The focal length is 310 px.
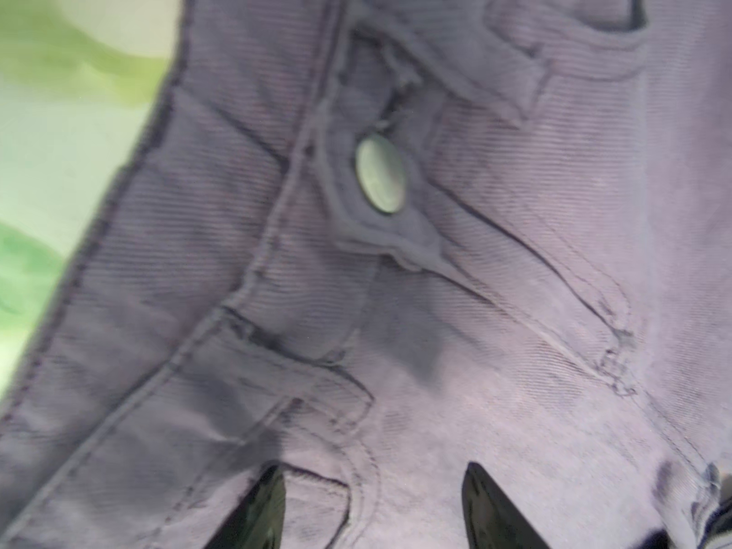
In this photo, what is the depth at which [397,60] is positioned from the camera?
0.292ft

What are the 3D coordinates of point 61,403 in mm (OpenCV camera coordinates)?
(-81, 32, 82)

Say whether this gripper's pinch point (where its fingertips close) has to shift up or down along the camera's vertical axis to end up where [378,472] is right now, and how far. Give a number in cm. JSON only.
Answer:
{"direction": "down", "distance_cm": 2.2}

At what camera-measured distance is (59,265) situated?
0.252 feet

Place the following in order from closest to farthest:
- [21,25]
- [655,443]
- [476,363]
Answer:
[21,25] < [476,363] < [655,443]

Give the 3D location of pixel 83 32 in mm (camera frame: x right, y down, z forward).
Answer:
(-60, -48, 71)

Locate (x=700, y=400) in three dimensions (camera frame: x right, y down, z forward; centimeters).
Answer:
(22.0, 7.7, 19.1)

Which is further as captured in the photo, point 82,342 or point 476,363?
point 476,363

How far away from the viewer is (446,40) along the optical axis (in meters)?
0.092

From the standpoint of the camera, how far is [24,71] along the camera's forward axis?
0.069m

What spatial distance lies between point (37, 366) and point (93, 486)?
3.8 centimetres

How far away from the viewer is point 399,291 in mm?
111

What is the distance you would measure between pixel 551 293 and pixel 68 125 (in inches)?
6.32

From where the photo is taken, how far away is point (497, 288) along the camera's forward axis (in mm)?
120

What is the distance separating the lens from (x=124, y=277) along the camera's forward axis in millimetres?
81

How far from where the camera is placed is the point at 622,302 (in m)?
0.145

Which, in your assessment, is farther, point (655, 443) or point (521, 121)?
point (655, 443)

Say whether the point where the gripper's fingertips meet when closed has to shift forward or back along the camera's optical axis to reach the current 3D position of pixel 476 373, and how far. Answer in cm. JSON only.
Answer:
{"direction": "forward", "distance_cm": 4.1}

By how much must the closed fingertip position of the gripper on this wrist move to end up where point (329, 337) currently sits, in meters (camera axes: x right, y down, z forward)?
(-0.014, -0.036, 0.015)

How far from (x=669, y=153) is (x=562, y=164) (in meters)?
0.064

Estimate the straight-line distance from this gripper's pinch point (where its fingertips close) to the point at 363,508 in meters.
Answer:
0.054

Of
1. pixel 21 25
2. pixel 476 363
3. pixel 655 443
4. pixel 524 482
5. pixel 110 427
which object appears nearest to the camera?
pixel 21 25

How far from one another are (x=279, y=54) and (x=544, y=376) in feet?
0.513

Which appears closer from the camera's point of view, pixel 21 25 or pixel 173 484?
pixel 21 25

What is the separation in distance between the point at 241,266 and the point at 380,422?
7.9 centimetres

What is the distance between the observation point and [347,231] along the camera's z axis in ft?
0.318

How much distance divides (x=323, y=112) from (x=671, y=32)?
13.8 centimetres
